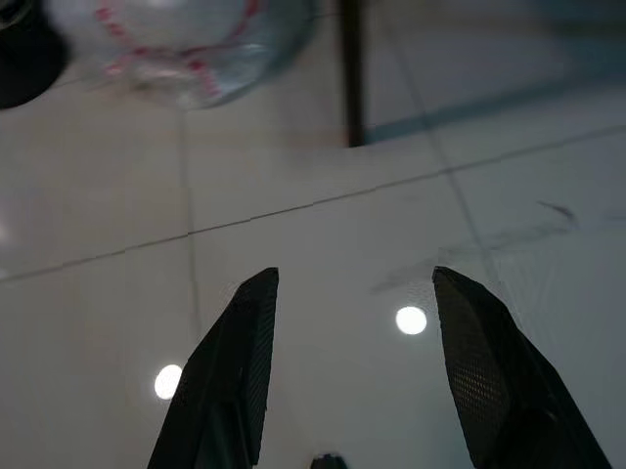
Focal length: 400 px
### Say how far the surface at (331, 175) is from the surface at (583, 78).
60.9 cm.

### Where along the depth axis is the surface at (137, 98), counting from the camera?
102.0 cm.

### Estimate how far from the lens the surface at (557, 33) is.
95.2 cm.

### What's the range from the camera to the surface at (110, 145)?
96.8 cm.

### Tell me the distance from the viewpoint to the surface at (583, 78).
90.2 cm.

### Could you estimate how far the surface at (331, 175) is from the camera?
86.6 cm.

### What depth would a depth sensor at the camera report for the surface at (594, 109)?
87.2 cm.

